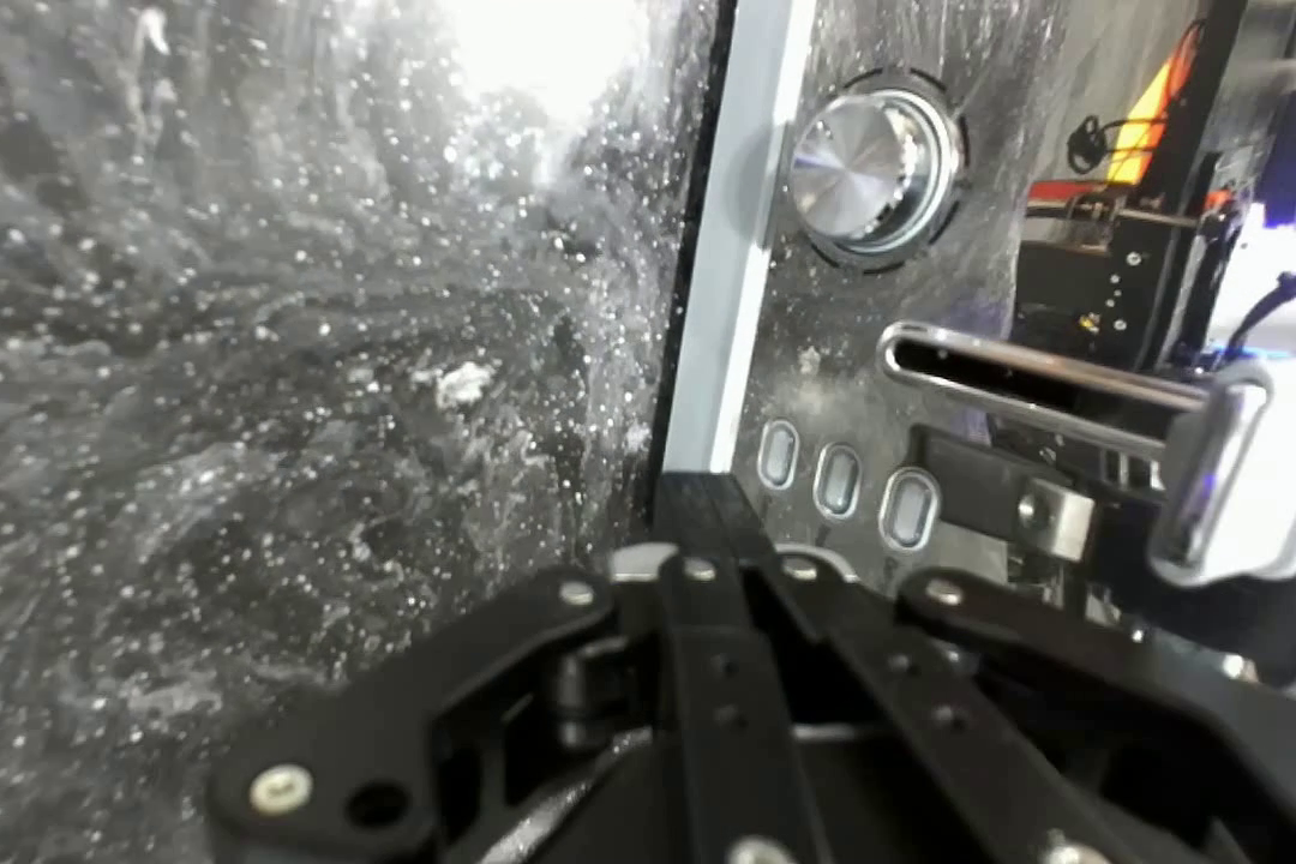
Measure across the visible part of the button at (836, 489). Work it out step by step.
True span ≈ 1.6 cm
Edge pixels: (834, 518), (841, 444)
Apparent span = √((841 − 834)² + (518 − 444)²) = 74 px
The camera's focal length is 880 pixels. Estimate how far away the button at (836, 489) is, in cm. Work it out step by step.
Depth = focal length × true span ÷ apparent span = 880 × 1.6 ÷ 74 = 19.0 cm
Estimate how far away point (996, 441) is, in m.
0.162
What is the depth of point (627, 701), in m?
0.124
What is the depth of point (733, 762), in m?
0.081
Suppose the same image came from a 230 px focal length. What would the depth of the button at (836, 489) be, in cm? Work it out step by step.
Depth = focal length × true span ÷ apparent span = 230 × 1.6 ÷ 74 = 5.0 cm
